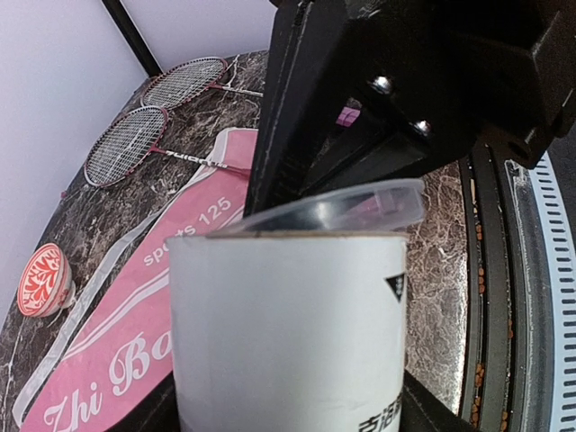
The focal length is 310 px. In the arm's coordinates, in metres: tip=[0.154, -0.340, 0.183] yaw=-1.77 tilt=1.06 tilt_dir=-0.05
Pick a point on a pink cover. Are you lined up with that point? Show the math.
Pink cover: at (119, 357)
Going straight down, the gripper lands at: (287, 380)
Gap right in the image ≈ -0.238 m
Gap up in the image ≈ 0.033 m
Image right, in the arm's axes = (cos(yaw), sin(yaw)) = (cos(-1.77), sin(-1.77)) = (-0.198, -0.980)
Image up, in the arm's axes = (-sin(yaw), cos(yaw)) = (0.980, -0.198)
Move = gap right * image right + gap up * image up = -0.238 * (-0.198, -0.980) + 0.033 * (0.980, -0.198) = (0.079, 0.227) m
Target = tip + move = (0.154, -0.340) + (0.079, 0.227) = (0.233, -0.113) m
Length of the move = sqrt(0.079^2 + 0.227^2) = 0.240 m
Lined up (within 0.02 m)? 0.240 >= 0.02, so no
